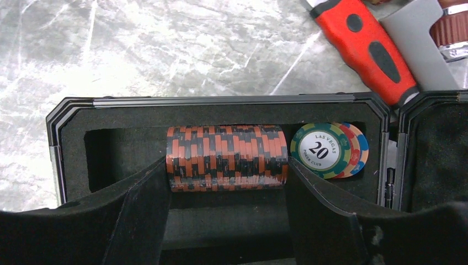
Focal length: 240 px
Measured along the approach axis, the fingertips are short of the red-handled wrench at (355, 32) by 9.5 centimeters.
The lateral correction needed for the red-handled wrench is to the right.
